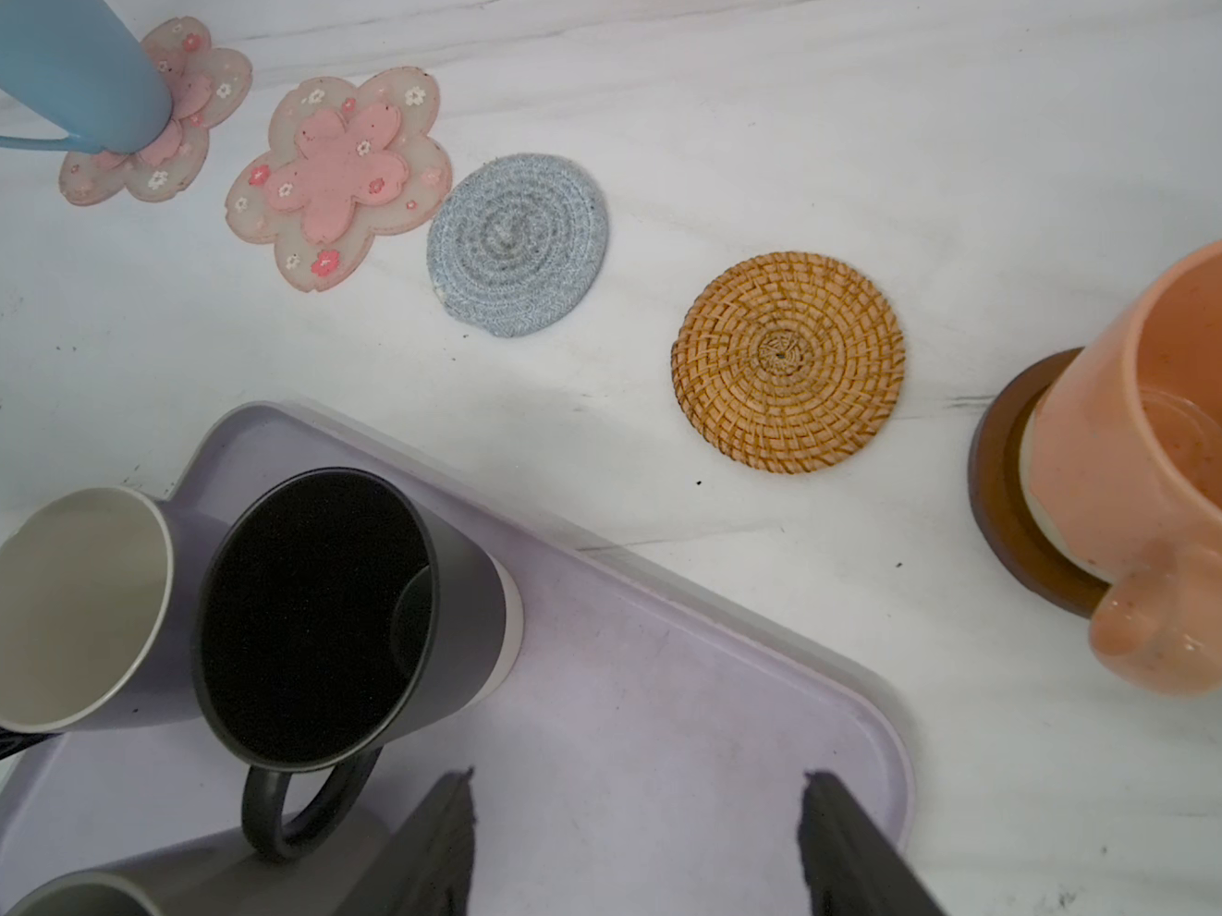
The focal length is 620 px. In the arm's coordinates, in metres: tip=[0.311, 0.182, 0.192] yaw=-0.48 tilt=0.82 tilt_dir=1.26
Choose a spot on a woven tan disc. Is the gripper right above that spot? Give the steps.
Woven tan disc: pixel (788, 348)
Spot straight below the gripper: (713, 748)
Offset right in the image: about 0.042 m
Offset up in the image: about 0.167 m
Image right, in the arm's axes = (cos(yaw), sin(yaw)) = (cos(-0.48), sin(-0.48)) = (0.887, -0.462)
Image up, in the arm's axes = (-sin(yaw), cos(yaw)) = (0.462, 0.887)
Move = offset right * image right + offset up * image up = 0.042 * (0.887, -0.462) + 0.167 * (0.462, 0.887) = (0.114, 0.129) m
New position = tip + move = (0.311, 0.182) + (0.114, 0.129) = (0.425, 0.311) m
Distance to move = sqrt(0.114^2 + 0.129^2) = 0.172 m
Lined up (within 0.02 m)? 0.172 >= 0.02, so no
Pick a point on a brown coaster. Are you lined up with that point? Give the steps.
Brown coaster: pixel (1016, 538)
Spot straight below the gripper: (713, 748)
Offset right in the image: about 0.126 m
Offset up in the image: about 0.077 m
Image right, in the arm's axes = (cos(yaw), sin(yaw)) = (cos(-0.48), sin(-0.48)) = (0.887, -0.462)
Image up, in the arm's axes = (-sin(yaw), cos(yaw)) = (0.462, 0.887)
Move = offset right * image right + offset up * image up = 0.126 * (0.887, -0.462) + 0.077 * (0.462, 0.887) = (0.147, 0.010) m
New position = tip + move = (0.311, 0.182) + (0.147, 0.010) = (0.458, 0.192) m
Distance to move = sqrt(0.147^2 + 0.010^2) = 0.147 m
Lined up (within 0.02 m)? 0.147 >= 0.02, so no
